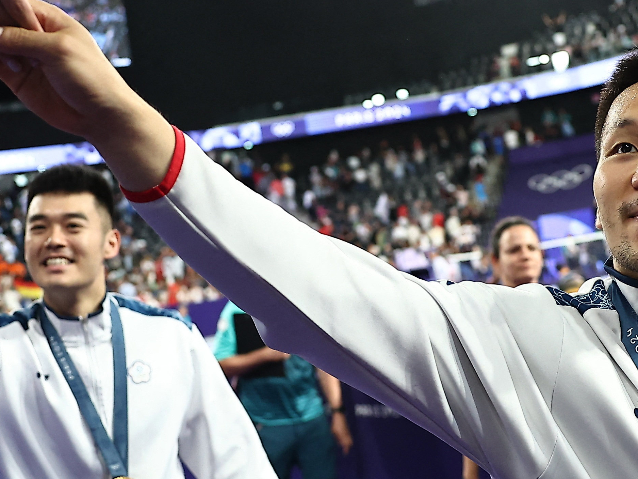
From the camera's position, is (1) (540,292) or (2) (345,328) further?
(1) (540,292)

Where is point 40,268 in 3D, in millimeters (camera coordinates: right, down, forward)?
(-764, 79, 2535)

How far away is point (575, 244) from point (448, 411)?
1409 centimetres

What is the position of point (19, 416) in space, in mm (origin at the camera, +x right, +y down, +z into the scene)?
(-778, 459, 2413)

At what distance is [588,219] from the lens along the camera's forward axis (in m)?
18.4

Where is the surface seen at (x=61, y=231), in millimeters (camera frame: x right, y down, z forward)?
(-715, -22, 2557)

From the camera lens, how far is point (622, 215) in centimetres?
128

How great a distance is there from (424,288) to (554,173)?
21149 millimetres

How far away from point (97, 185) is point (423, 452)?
8.66ft

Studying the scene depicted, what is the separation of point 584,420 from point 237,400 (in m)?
1.54

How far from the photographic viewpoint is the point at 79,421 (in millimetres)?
2399

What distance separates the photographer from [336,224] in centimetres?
2150

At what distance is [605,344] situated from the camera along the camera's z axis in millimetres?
1297

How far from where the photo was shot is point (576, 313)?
134cm

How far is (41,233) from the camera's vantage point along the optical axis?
8.41ft

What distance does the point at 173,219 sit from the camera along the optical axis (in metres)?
0.93

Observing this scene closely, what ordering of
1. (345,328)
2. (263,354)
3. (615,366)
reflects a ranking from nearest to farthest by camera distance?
(345,328)
(615,366)
(263,354)

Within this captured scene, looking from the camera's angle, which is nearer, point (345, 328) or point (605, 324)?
point (345, 328)

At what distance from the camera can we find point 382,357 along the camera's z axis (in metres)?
1.09

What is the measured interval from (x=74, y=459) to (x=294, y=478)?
337 centimetres

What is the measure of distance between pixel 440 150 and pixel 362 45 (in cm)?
347

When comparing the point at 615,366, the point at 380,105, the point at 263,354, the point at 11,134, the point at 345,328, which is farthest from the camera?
the point at 380,105

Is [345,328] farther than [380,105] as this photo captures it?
No
